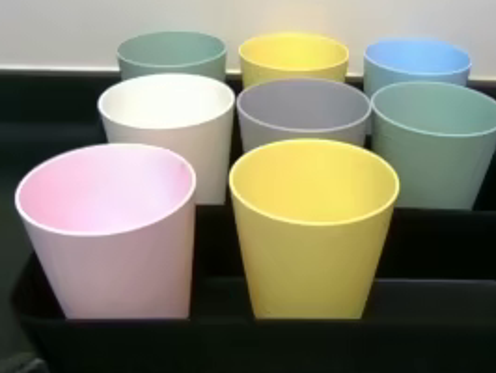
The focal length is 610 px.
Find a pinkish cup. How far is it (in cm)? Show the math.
Location: (105, 198)
Endpoints: (105, 144), (105, 317)
Size in the image = 317 - 144 = 173 px
Physical size ≈ 8.4 cm
Distance = focal length × physical size / size in the image = 610 × 8.4 / 173 = 29.6 cm
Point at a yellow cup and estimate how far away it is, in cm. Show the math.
Location: (312, 185)
Endpoints: (314, 140), (314, 317)
Size in the image = 317 - 140 = 177 px
Physical size ≈ 8.7 cm
Distance = focal length × physical size / size in the image = 610 × 8.7 / 177 = 30.0 cm
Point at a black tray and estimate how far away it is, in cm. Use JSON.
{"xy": [495, 336], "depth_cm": 27.6}
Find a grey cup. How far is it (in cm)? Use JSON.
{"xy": [291, 107], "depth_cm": 38.2}
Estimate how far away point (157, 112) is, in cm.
38.1
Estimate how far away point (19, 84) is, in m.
0.50
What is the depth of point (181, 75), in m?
0.38
